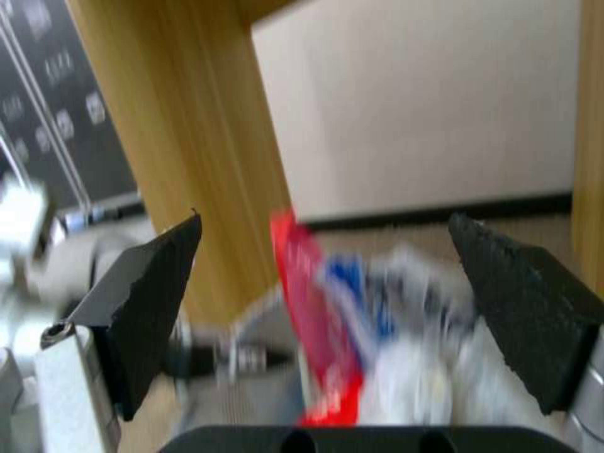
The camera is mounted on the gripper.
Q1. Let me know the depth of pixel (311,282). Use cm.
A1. 20.6 cm

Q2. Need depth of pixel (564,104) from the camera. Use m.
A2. 0.723 m

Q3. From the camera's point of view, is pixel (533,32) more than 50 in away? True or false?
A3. false

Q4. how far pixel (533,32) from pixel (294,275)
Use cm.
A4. 81.0 cm

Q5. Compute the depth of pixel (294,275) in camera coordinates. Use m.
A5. 0.209 m

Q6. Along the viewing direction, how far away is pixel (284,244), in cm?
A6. 21.9 cm

